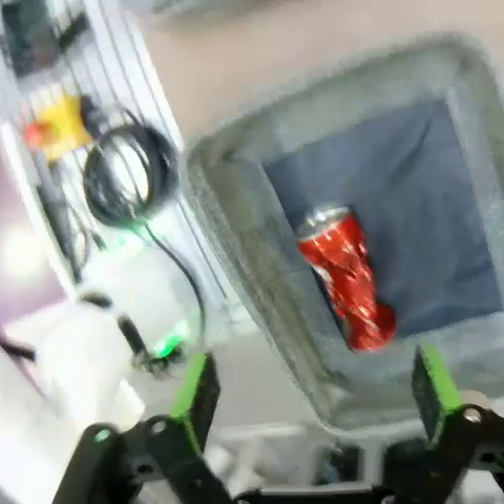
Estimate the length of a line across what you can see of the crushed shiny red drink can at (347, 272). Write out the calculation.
Real size ≈ 12.9 cm
Opposite edges: (316, 210), (384, 345)
Size in pixels = √((384 − 316)² + (345 − 210)²) = 151 px
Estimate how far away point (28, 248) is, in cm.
52.5
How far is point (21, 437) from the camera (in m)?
0.25
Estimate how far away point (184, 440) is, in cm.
8.9
